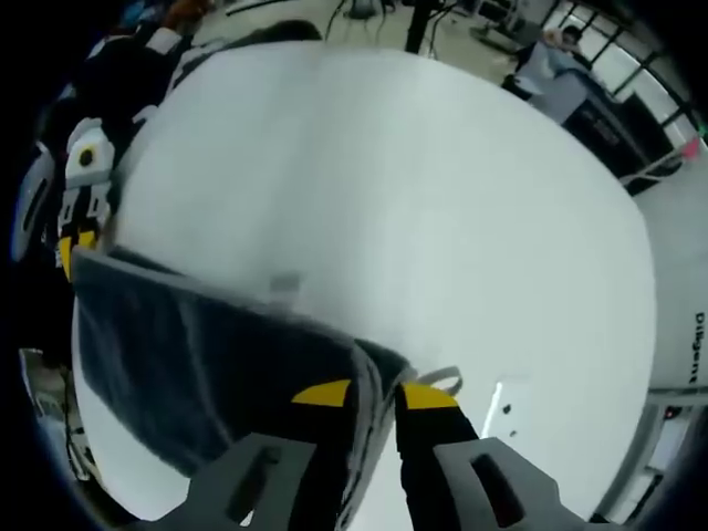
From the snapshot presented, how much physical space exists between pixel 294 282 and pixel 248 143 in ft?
0.503

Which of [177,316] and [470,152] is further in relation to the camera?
[470,152]

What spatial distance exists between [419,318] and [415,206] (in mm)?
90

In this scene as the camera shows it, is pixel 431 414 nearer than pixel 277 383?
Yes

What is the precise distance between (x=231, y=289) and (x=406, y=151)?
0.194m

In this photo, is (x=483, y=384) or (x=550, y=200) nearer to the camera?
(x=483, y=384)

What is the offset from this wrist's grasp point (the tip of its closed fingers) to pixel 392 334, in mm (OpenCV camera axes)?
(5, -14, 36)

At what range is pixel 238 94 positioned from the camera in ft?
0.648

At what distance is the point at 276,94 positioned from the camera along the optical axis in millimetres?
200

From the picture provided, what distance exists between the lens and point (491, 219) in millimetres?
193

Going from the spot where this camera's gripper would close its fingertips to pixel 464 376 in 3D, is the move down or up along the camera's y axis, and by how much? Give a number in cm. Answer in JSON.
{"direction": "down", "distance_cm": 2.4}

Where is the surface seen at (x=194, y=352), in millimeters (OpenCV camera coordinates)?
(-120, 52, 121)

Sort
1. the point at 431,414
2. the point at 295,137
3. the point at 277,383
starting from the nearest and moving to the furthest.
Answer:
the point at 431,414 < the point at 277,383 < the point at 295,137

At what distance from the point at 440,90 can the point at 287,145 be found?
0.219 metres

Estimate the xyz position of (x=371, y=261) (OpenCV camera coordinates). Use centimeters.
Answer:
(0.1, -1.1, 17.2)

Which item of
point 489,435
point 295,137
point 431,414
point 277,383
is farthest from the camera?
point 295,137

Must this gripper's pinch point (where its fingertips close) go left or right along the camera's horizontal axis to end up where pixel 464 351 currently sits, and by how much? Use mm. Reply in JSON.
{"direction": "right", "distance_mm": 62}

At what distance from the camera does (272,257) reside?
0.541ft

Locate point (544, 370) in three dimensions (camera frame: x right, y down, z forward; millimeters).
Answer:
(174, 93, 171)

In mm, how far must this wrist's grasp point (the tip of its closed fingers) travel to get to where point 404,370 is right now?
28

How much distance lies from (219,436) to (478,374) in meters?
0.213

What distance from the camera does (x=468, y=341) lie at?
16.9 cm

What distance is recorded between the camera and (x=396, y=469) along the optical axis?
142mm

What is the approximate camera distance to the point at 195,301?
0.130m

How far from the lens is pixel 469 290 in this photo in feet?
0.580

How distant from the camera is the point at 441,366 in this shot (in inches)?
6.40

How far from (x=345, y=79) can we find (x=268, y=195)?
19.2cm
